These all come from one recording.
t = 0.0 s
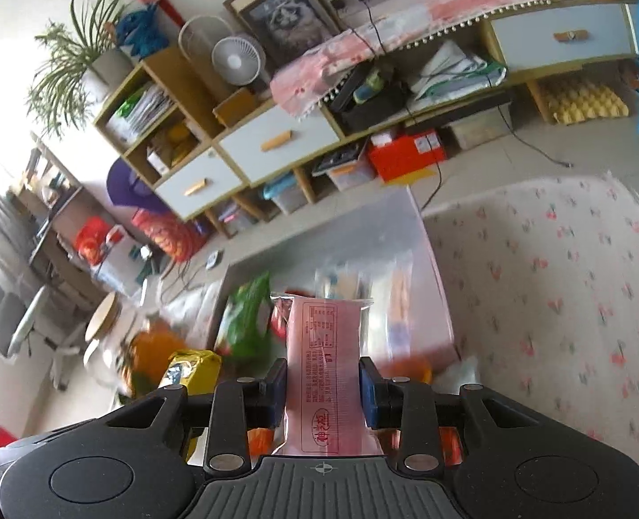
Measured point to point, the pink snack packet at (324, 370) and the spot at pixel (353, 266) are two hundred forty-seven millimetres apart.
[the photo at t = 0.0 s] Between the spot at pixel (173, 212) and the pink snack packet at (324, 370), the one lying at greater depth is the spot at pixel (173, 212).
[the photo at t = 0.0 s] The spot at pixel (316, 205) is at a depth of one thousand one hundred ninety-five millimetres.
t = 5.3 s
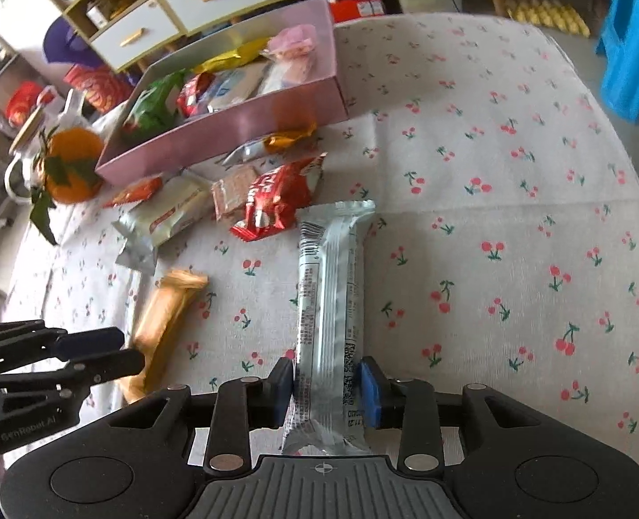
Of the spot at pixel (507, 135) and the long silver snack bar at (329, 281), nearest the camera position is the long silver snack bar at (329, 281).
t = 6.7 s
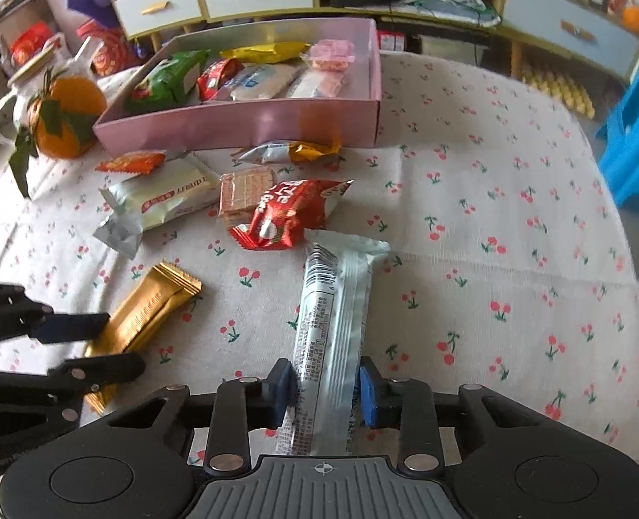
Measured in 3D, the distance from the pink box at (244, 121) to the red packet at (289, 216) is one hundred nine millimetres.
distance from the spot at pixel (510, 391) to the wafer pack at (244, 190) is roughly two hundred millimetres
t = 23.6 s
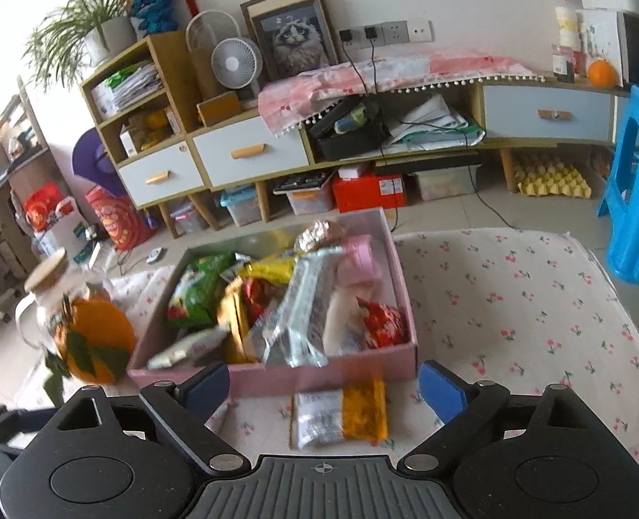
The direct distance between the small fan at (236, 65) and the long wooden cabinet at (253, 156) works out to three hundred twenty-eight millimetres.
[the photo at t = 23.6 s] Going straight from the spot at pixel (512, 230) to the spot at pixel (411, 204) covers seven hundred sixteen millimetres.
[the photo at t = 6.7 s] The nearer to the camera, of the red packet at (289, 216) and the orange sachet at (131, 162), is the red packet.
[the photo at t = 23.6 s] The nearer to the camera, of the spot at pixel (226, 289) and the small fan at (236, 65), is the spot at pixel (226, 289).
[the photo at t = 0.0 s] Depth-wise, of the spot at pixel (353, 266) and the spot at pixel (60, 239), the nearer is the spot at pixel (353, 266).
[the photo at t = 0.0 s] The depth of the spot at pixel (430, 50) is eight hundred seven millimetres.
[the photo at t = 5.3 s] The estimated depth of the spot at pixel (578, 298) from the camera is one hundred forty-three millimetres.
